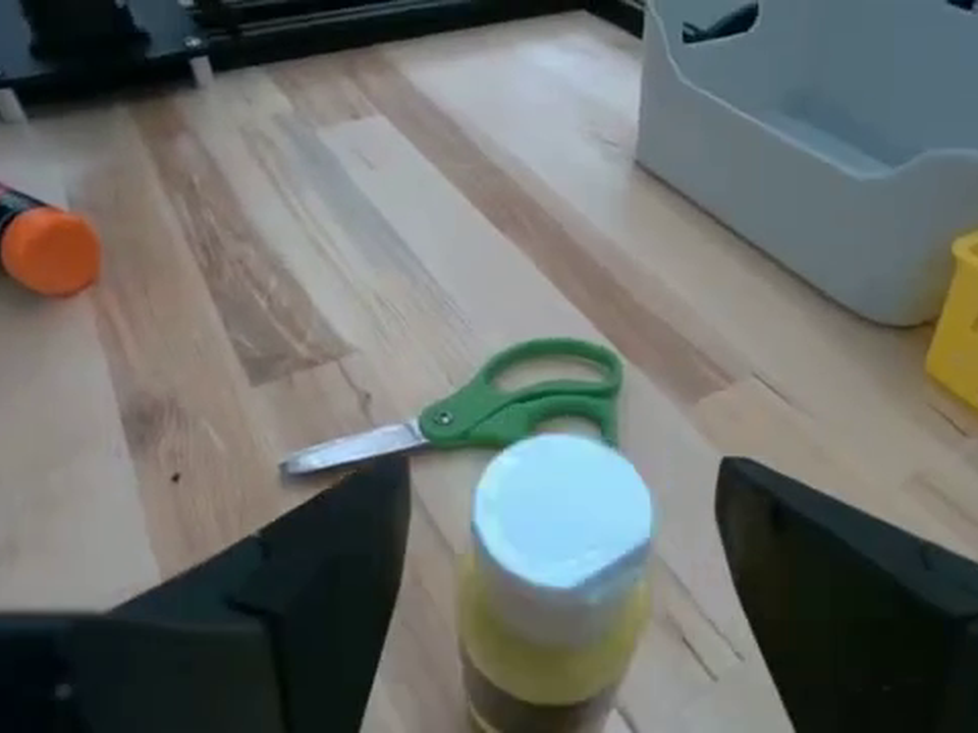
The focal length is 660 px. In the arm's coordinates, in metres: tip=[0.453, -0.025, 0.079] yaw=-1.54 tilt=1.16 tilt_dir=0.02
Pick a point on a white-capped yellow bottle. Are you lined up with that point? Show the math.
White-capped yellow bottle: at (553, 560)
Spot straight below the gripper: (567, 480)
Error right in the image: about -0.004 m
Error up in the image: about -0.020 m
Image right, in the arm's axes = (cos(yaw), sin(yaw)) = (cos(-1.54), sin(-1.54)) = (0.031, -1.000)
Image up, in the arm's axes = (-sin(yaw), cos(yaw)) = (1.000, 0.031)
Move = error right * image right + error up * image up = -0.004 * (0.031, -1.000) + (-0.020) * (1.000, 0.031) = (-0.020, 0.003) m
New position = tip + move = (0.453, -0.025) + (-0.020, 0.003) = (0.433, -0.022) m
Length of the move = sqrt((-0.020)^2 + 0.003^2) = 0.02022 m
Lined up (within 0.02 m)? 0.02022 >= 0.02, so no
